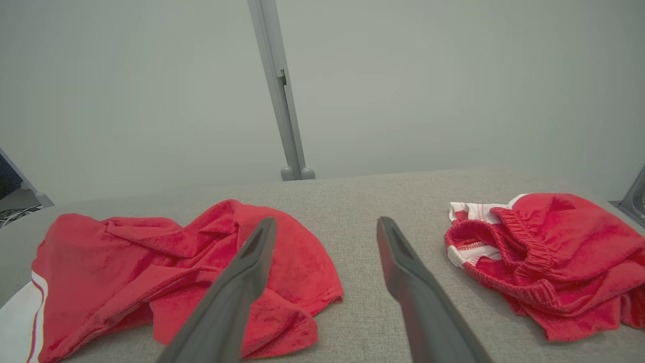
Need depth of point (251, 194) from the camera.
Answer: Looks like 413 mm.
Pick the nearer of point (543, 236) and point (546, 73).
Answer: Point (543, 236) is in front.
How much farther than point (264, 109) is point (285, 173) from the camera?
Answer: Point (285, 173) sits 104 mm further back.
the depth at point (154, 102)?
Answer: Roughly 684 mm from the viewpoint.
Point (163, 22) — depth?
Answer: Estimated at 571 mm.
